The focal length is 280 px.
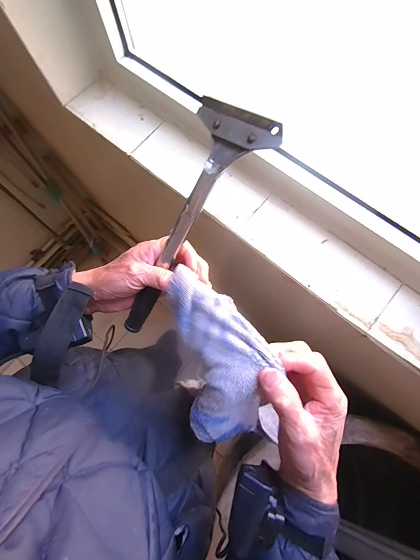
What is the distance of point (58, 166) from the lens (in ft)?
3.66

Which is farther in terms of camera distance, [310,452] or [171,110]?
[171,110]

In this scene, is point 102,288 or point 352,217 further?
point 352,217

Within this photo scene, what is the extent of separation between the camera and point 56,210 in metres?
1.26

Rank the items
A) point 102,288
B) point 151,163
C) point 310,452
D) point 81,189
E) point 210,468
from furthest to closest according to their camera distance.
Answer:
point 81,189, point 151,163, point 210,468, point 102,288, point 310,452

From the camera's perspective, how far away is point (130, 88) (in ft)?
1.81

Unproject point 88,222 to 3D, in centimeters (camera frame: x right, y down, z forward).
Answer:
(-60.7, -28.7, 138.7)

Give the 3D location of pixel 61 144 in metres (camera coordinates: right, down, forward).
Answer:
(-0.556, -0.507, 1.040)

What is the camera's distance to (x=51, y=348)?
30.0cm

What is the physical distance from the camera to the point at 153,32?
0.52 m

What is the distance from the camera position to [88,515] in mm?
187

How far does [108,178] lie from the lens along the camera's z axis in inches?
47.03

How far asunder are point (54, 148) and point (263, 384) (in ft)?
3.86

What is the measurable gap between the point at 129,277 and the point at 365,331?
1.138 feet

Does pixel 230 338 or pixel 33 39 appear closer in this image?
pixel 230 338

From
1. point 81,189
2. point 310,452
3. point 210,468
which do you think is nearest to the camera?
point 310,452

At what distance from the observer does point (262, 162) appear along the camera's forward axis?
47.0 centimetres

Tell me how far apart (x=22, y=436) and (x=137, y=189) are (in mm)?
1158

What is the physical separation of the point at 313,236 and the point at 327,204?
0.182 ft

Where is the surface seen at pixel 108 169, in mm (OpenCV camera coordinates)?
(-429, -465, 1173)

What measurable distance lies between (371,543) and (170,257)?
38.03 inches

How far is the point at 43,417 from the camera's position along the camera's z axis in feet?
0.75

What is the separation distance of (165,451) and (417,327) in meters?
0.40
